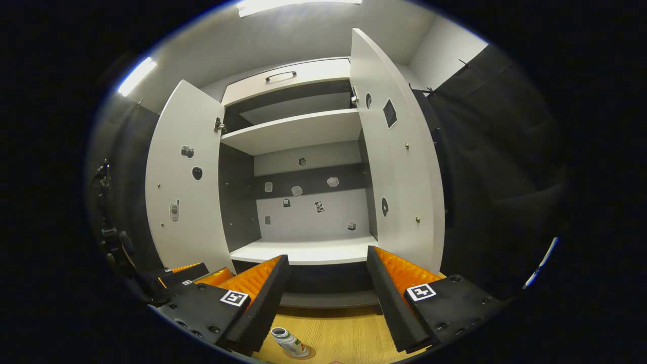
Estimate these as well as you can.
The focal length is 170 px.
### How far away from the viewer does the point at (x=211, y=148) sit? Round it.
39 centimetres

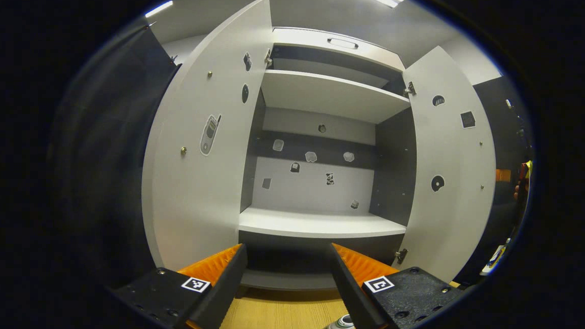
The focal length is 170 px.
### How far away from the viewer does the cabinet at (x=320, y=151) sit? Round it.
62 centimetres

